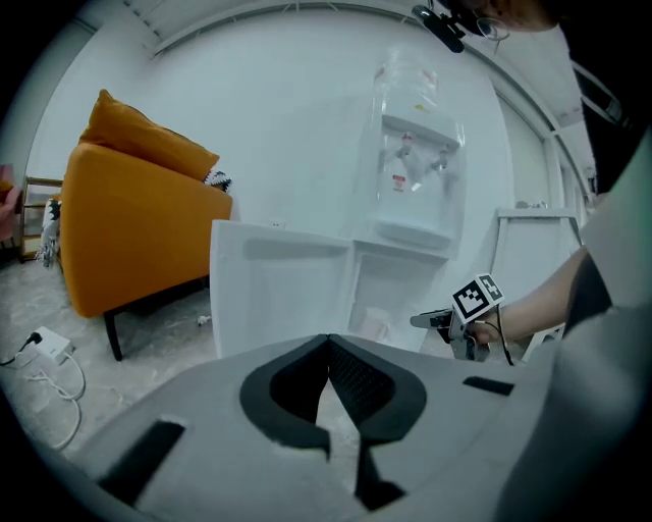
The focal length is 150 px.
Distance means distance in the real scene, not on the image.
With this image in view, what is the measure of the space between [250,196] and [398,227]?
2.293 ft

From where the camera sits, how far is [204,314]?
541 millimetres

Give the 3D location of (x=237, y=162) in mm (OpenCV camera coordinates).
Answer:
(-464, -511, 657)

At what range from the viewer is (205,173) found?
51.2 centimetres

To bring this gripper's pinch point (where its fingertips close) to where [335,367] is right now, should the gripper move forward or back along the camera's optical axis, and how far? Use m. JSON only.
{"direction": "back", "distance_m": 0.019}

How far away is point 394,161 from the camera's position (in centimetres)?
34.4

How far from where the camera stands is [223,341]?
0.534 feet

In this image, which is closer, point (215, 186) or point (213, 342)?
point (213, 342)

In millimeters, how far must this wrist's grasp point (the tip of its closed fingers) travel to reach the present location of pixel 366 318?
384

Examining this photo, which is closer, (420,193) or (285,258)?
(285,258)

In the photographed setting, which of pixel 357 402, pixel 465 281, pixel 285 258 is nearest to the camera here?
pixel 357 402

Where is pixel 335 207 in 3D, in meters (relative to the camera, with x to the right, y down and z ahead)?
(0.041, -0.244, 0.683)

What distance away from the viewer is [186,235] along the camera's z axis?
45.3cm

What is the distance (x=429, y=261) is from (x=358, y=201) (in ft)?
0.84

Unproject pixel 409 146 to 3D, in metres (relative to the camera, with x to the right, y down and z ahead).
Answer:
(0.207, -0.288, 0.308)

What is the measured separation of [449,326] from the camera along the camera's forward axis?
0.23 meters

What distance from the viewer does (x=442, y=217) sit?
356mm

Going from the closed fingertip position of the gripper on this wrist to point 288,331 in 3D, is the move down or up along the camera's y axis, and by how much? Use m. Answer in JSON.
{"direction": "down", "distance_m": 0.084}

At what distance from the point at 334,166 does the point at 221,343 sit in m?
0.76

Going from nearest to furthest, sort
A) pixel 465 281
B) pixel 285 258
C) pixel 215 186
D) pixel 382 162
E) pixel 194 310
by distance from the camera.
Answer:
pixel 285 258, pixel 382 162, pixel 194 310, pixel 215 186, pixel 465 281

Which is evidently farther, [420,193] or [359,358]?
[420,193]

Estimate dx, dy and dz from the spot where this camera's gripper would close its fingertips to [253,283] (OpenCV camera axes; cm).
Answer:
(-10.8, -2.1, 8.6)

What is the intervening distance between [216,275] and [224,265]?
0.01 metres

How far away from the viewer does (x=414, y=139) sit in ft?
1.03

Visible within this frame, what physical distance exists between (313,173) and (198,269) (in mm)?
666

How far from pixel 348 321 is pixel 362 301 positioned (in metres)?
0.07

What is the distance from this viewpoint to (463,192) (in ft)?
1.07
